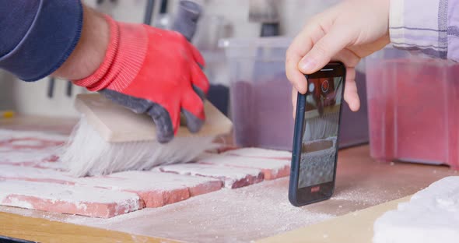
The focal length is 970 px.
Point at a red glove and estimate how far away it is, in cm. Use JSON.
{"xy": [152, 75], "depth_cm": 113.9}
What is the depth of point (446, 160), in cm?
120.7
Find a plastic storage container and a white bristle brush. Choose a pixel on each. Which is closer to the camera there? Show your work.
Plastic storage container: at (275, 96), depth ≈ 133.6 cm
White bristle brush: at (131, 139), depth ≈ 112.2 cm
Comparison: 112.2 < 133.6
Closer: white bristle brush
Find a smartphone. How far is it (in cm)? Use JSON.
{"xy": [317, 136], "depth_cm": 100.0}
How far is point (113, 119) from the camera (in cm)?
113.5
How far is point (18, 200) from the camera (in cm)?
99.1
